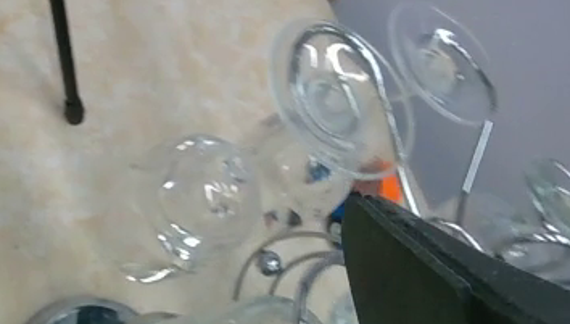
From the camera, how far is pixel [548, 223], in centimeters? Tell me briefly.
Roughly 38.7 cm.
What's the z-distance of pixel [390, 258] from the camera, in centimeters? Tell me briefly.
Roughly 12.9 cm.
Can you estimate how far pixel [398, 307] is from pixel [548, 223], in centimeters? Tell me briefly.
About 28.5 cm.
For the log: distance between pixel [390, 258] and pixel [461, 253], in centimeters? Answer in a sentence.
I'd say 1.5 cm.
